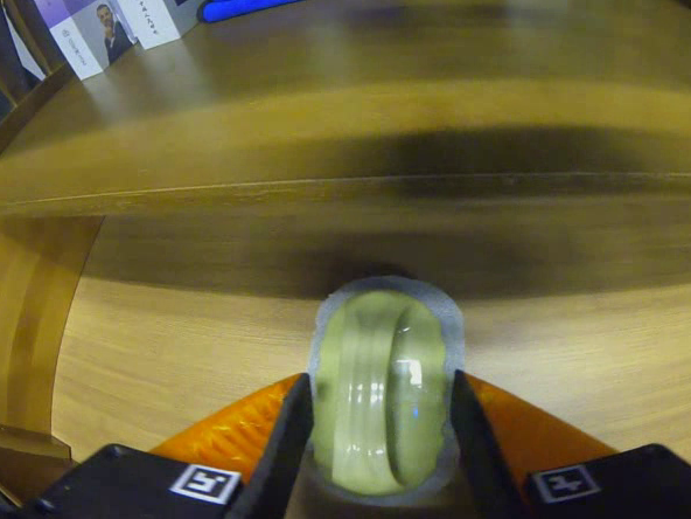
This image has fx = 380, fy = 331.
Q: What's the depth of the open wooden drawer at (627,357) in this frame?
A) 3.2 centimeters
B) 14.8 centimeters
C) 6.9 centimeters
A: B
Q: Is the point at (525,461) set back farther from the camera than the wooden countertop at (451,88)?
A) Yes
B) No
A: B
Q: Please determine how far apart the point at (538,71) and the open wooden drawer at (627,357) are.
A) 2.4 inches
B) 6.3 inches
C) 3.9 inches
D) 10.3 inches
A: B
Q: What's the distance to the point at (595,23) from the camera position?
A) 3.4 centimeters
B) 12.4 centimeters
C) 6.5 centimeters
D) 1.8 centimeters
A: B
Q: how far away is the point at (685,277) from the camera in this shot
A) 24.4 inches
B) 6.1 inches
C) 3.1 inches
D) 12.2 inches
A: B
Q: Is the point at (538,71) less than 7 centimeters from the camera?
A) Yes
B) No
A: B
